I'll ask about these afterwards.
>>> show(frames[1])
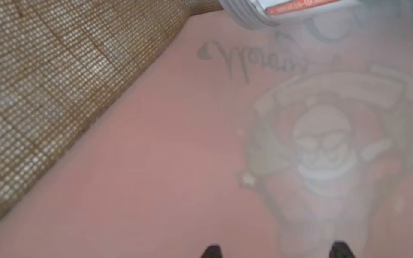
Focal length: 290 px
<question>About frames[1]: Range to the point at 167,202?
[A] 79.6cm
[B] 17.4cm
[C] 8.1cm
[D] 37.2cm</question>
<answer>B</answer>
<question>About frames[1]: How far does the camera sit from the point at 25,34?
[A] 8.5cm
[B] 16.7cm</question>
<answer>B</answer>
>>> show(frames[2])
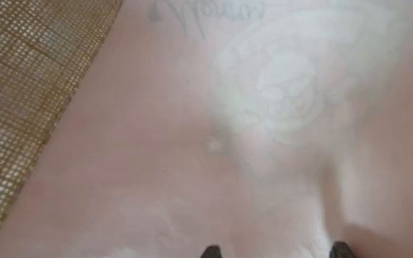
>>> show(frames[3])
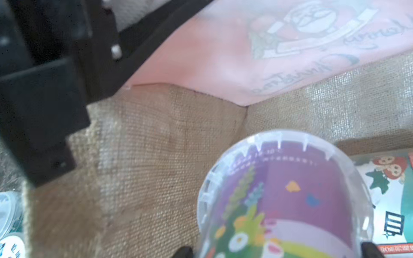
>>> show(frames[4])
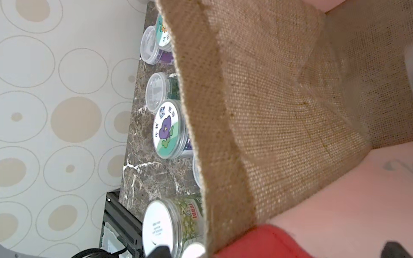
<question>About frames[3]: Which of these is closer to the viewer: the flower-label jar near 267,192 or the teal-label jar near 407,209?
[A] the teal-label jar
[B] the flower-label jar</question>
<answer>B</answer>
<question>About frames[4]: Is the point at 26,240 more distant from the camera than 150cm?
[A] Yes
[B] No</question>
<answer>B</answer>
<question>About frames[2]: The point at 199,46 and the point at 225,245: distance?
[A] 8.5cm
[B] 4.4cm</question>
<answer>A</answer>
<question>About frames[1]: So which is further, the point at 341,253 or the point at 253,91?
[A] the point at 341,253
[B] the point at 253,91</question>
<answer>B</answer>
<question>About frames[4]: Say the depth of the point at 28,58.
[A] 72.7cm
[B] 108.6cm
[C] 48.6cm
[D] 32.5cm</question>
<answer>A</answer>
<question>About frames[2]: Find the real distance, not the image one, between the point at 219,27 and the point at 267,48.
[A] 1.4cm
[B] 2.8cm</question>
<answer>B</answer>
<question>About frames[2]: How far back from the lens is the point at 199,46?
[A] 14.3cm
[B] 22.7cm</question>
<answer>A</answer>
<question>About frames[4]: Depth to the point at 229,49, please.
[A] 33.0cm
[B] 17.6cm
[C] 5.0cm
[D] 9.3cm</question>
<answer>B</answer>
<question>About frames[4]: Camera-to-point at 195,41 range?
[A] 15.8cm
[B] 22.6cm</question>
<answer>A</answer>
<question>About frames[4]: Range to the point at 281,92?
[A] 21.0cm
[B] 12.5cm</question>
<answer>A</answer>
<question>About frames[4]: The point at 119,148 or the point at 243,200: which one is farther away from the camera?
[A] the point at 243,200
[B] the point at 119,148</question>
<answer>B</answer>
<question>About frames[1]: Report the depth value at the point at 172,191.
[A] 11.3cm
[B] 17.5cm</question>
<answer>B</answer>
